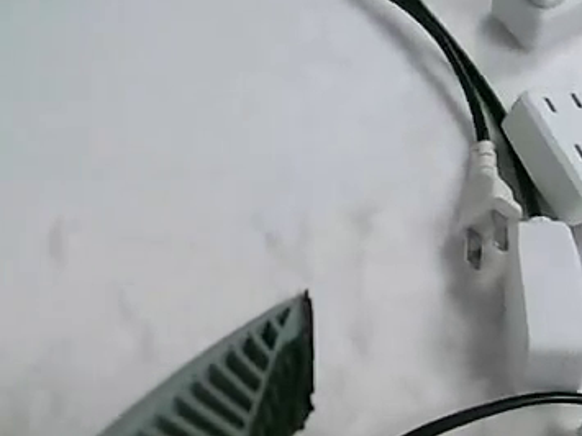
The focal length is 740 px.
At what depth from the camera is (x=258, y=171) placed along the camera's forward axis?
0.24 m

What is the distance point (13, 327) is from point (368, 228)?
11.0 cm

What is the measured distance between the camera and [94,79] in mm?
263

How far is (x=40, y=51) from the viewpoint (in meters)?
0.27

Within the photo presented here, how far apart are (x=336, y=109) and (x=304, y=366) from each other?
14.7cm

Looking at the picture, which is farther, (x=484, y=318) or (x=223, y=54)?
(x=223, y=54)

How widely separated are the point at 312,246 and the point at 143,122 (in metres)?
0.07

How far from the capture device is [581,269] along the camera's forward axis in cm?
21.8

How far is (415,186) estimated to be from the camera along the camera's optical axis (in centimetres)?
24.1

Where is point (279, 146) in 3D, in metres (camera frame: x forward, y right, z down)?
(0.248, -0.004, -0.024)

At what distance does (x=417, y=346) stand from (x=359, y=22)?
0.12 meters

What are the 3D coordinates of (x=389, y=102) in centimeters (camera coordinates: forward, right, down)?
(25.4, 3.4, -4.0)

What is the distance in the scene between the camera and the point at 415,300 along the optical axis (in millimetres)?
227

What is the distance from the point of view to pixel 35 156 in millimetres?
252

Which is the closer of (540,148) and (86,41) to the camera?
(540,148)

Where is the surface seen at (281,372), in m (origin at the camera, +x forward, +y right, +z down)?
(0.111, -0.001, 0.023)

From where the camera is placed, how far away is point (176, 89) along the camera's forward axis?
0.852ft

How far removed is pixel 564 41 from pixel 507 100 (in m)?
0.04

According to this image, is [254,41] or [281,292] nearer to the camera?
[281,292]

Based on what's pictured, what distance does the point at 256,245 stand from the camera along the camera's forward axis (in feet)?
0.77

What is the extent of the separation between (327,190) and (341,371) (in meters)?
0.06
